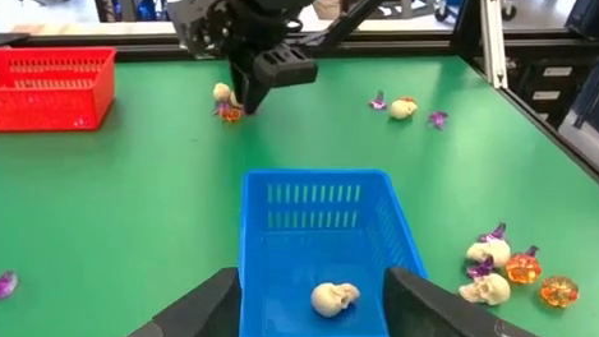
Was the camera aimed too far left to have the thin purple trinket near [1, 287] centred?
no

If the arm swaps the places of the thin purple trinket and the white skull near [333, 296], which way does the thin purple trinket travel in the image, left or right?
right

